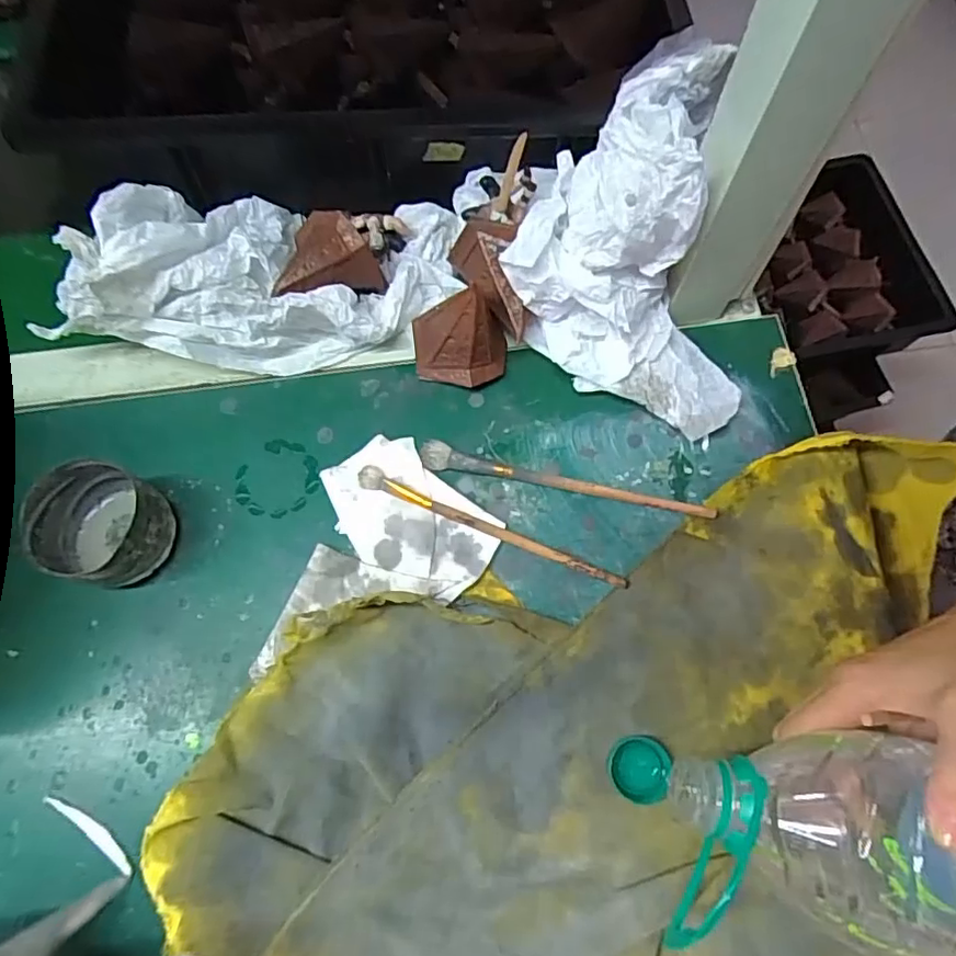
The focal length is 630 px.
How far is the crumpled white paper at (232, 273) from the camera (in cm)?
41.3
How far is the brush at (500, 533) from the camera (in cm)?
37.7
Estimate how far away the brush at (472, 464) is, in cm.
38.7
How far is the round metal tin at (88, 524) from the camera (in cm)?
36.7
